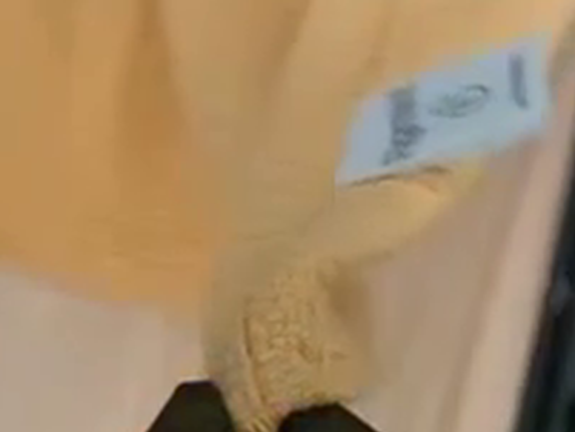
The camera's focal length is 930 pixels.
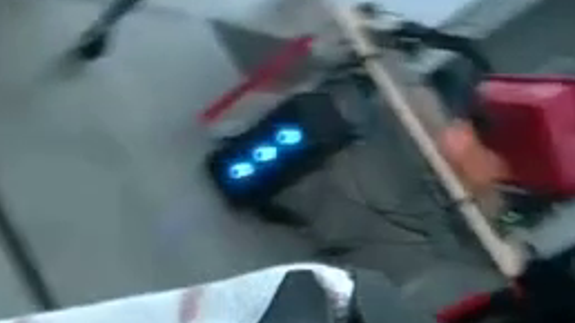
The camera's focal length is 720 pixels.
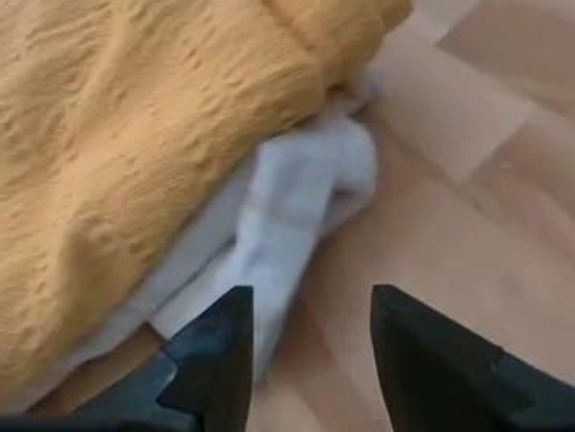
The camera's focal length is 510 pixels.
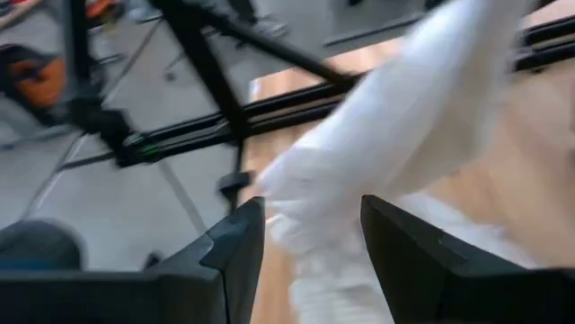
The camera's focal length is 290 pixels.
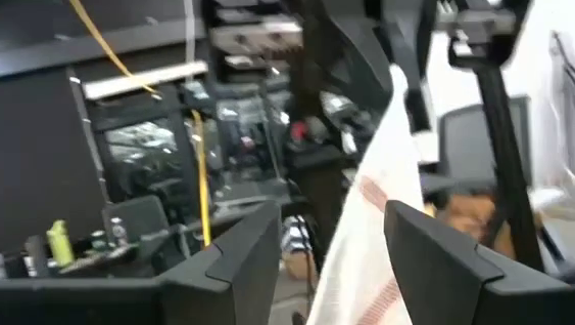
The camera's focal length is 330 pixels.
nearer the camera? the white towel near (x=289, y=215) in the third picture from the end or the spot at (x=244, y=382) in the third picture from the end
The spot at (x=244, y=382) in the third picture from the end

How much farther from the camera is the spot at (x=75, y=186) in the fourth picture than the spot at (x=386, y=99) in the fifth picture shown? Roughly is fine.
173 cm

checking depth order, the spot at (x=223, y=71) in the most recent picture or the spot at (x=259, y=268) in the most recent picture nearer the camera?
The spot at (x=259, y=268) in the most recent picture

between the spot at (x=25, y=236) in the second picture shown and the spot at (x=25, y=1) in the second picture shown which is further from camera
The spot at (x=25, y=1) in the second picture shown

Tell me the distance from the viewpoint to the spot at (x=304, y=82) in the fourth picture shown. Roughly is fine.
56 cm

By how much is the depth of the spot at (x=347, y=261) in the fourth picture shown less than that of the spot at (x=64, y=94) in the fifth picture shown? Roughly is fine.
260 cm

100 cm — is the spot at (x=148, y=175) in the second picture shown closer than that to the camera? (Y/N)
N

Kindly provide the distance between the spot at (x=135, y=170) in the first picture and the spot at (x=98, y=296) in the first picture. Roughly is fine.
5 cm

